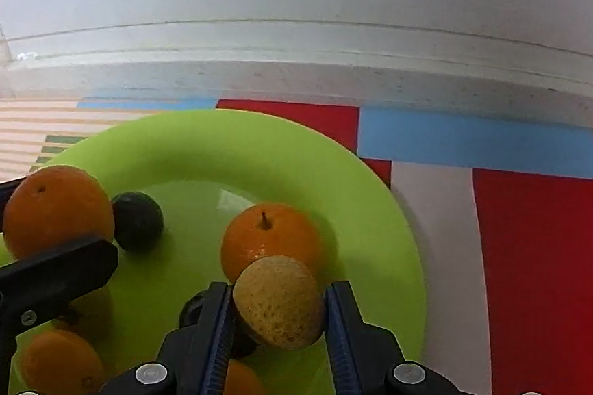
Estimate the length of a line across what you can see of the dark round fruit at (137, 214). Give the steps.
True span: about 2.9 cm
Opposite edges: (136, 192), (141, 254)
Apparent span = sqrt((141 - 136)^2 + (254 - 192)^2) = 62 px
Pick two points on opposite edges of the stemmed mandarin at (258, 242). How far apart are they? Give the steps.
True span: about 4.0 cm
Opposite edges: (221, 244), (323, 240)
Apparent span = sqrt((323 - 221)^2 + (244 - 240)^2) = 102 px
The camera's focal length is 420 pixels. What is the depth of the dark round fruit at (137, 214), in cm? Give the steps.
Distance = focal length * true span / apparent span = 420 * 2.9 / 62 = 19.6 cm
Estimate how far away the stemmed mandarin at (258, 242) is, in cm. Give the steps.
Distance = focal length * true span / apparent span = 420 * 4.0 / 102 = 16.5 cm
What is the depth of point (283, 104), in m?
0.250
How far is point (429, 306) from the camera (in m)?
0.170
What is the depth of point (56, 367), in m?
0.125
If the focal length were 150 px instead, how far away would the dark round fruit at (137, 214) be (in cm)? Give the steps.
Distance = focal length * true span / apparent span = 150 * 2.9 / 62 = 7.0 cm
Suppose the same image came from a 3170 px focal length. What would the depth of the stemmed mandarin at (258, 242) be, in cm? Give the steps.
Distance = focal length * true span / apparent span = 3170 * 4.0 / 102 = 124.3 cm
